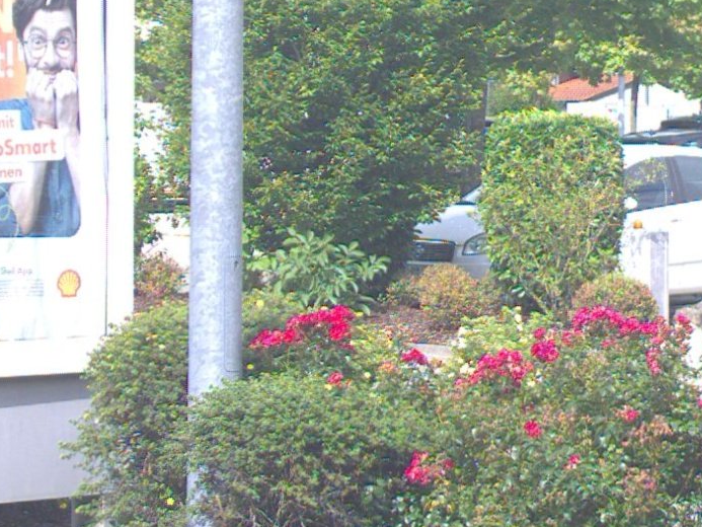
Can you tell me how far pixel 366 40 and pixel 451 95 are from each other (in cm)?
77

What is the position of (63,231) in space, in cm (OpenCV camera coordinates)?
(-113, -13, 1368)

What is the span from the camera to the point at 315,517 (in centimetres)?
1169

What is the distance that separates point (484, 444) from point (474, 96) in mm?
15219

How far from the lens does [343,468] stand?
11583 millimetres

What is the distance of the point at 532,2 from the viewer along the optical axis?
27257 millimetres

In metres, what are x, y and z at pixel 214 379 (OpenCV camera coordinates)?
(-0.50, 0.42, 12.69)

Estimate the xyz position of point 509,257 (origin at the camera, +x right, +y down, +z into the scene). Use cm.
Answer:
(129, -5, 2833)

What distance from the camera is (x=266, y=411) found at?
458 inches

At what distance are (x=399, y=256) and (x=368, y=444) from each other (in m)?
15.5

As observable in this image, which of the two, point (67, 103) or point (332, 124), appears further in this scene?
point (332, 124)

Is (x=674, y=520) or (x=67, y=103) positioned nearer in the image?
(x=674, y=520)

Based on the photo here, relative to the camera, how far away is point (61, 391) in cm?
1383

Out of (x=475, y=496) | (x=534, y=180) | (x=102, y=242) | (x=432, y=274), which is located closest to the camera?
(x=475, y=496)

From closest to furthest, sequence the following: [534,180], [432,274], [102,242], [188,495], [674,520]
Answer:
[674,520], [188,495], [102,242], [534,180], [432,274]

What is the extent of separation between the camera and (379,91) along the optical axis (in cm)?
2648

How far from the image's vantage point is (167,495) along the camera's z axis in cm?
1301

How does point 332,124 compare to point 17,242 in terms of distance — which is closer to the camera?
point 17,242

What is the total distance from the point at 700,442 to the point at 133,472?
3571 millimetres

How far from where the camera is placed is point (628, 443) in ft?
36.0

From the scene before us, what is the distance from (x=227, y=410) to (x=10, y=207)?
2.12 meters

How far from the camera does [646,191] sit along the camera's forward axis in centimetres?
2544

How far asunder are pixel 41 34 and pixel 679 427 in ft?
12.7
